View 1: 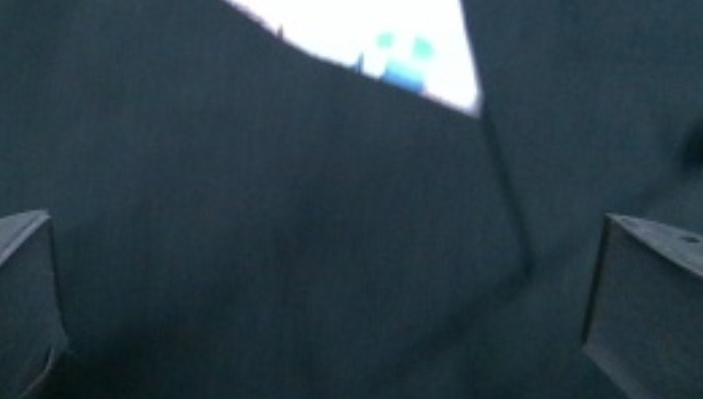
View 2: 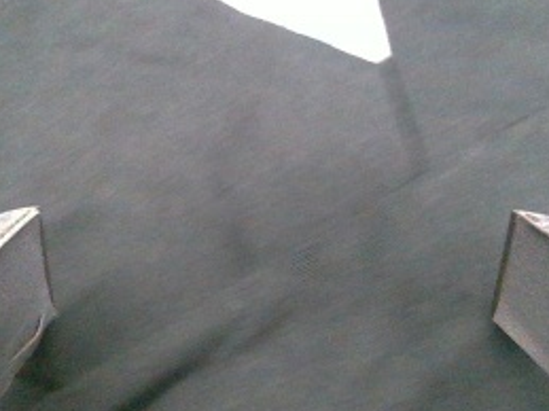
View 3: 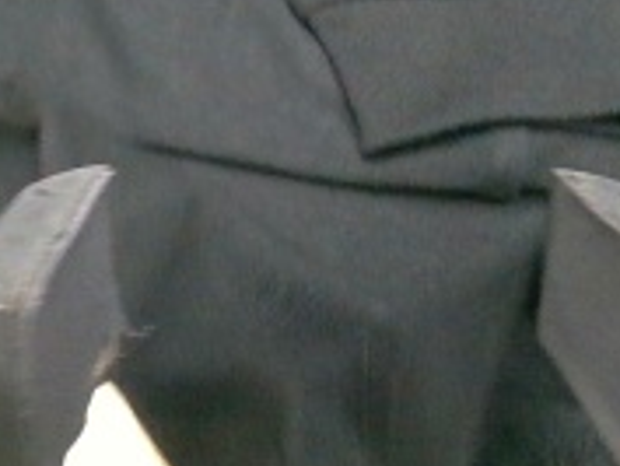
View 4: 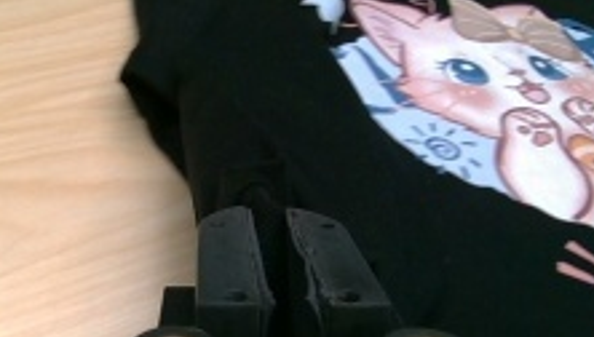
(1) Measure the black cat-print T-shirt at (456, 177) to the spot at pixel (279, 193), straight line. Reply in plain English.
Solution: Best guess: 12 cm.
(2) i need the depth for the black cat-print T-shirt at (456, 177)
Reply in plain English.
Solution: Depth: 23 cm.
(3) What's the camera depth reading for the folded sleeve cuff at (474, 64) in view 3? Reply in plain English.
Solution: Around 19 cm.
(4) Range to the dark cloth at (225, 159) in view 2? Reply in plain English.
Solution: Close to 13 cm.
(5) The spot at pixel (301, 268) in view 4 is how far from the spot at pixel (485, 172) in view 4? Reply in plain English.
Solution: Somewhere around 17 cm.
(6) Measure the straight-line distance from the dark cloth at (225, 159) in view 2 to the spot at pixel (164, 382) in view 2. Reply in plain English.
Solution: Looks like 6 cm.
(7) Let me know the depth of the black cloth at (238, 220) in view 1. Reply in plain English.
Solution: About 14 cm from the camera.
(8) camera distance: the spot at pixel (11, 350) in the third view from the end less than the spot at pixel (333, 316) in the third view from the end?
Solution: yes
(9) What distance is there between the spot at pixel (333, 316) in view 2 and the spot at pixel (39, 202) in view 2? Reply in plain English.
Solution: ~8 cm
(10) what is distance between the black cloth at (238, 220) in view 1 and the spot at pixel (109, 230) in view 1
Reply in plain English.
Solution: Just about 3 cm.
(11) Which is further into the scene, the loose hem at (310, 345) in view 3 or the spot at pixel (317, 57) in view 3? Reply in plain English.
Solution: The spot at pixel (317, 57) in view 3 is further away.
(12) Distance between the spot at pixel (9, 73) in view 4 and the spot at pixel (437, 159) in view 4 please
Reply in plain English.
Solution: I'd say 17 cm.
